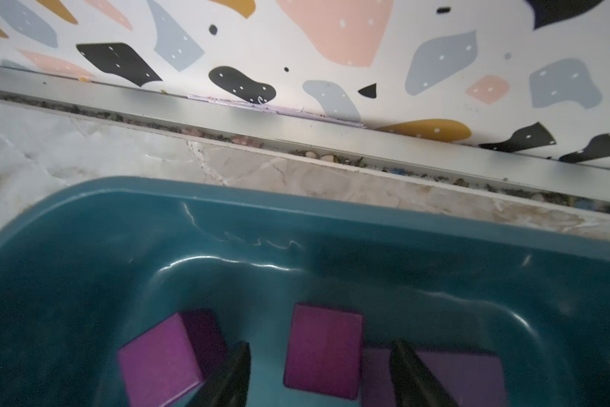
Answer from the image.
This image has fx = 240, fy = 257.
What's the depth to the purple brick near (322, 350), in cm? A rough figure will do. 10 centimeters.
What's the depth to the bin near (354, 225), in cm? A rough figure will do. 8 centimeters.
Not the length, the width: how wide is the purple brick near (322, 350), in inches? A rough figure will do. 1 inch.
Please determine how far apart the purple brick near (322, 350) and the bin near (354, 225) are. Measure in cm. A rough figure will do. 5 centimeters.
